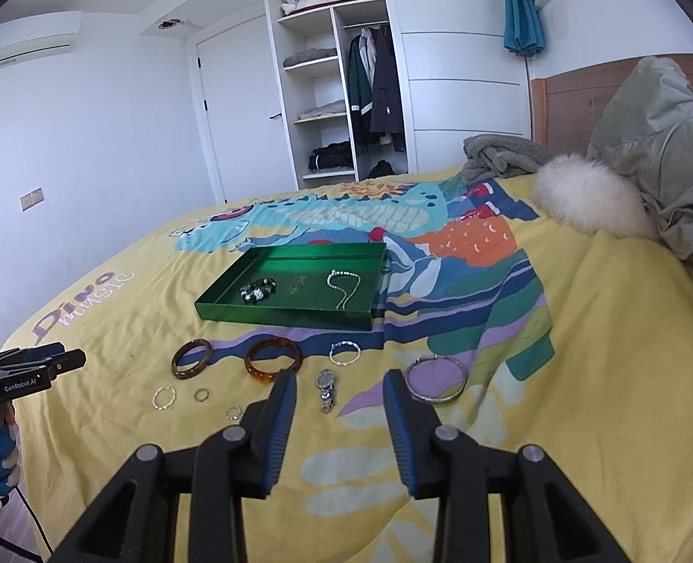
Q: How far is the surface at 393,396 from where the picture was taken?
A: 99 mm.
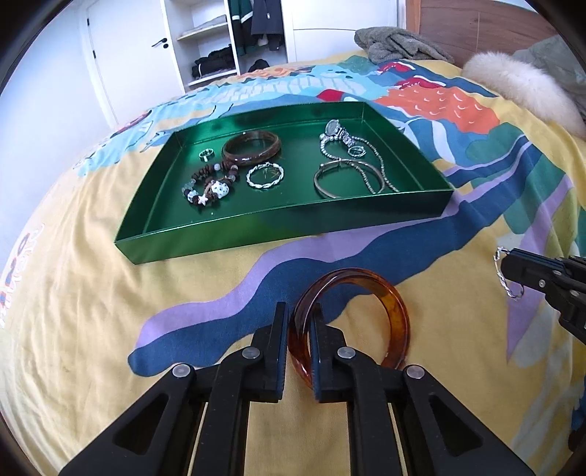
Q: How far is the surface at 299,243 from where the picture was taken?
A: 172 mm.
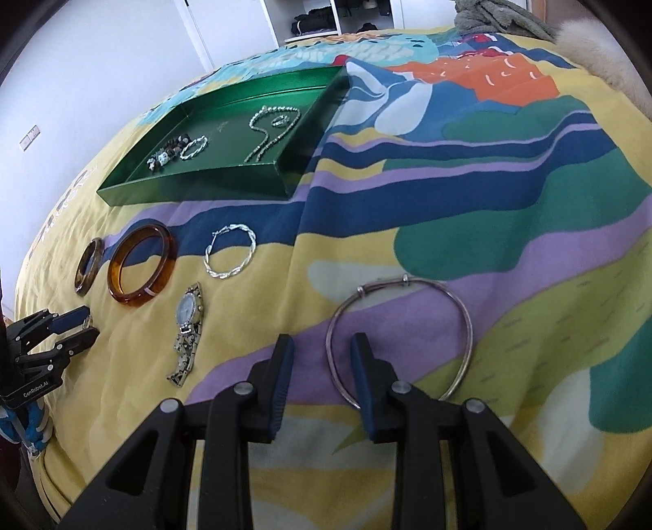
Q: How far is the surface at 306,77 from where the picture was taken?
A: 252 mm.
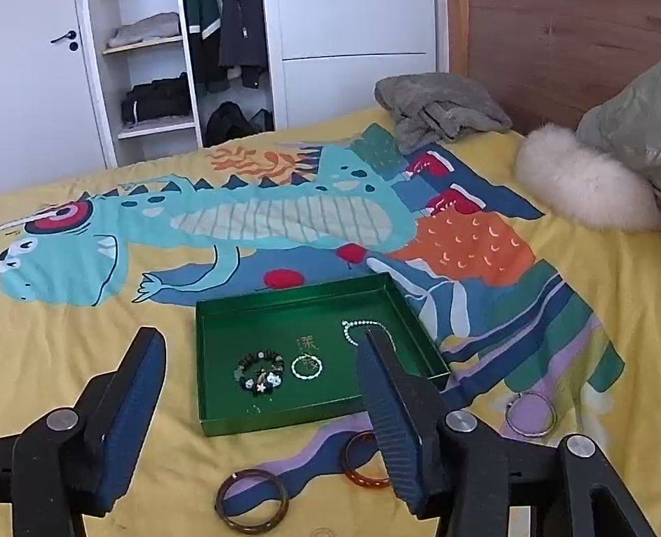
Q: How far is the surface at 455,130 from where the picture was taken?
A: 970 mm.
